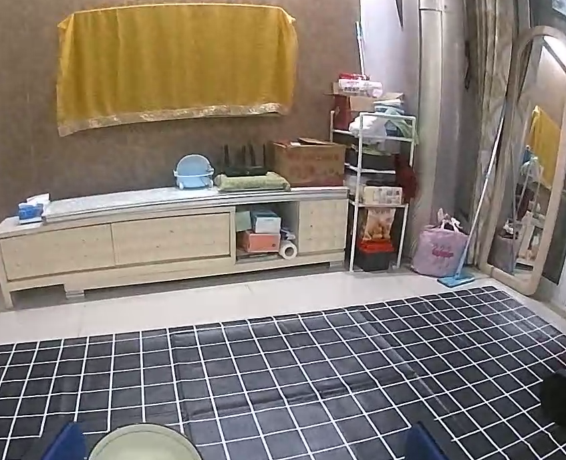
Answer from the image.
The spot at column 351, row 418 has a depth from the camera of 0.52 metres.
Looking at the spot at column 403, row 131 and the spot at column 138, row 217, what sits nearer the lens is the spot at column 138, row 217.
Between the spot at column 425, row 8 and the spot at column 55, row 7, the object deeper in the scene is the spot at column 425, row 8.
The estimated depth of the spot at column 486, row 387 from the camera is 0.59 metres.
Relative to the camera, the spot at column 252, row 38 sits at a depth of 2.02 metres.
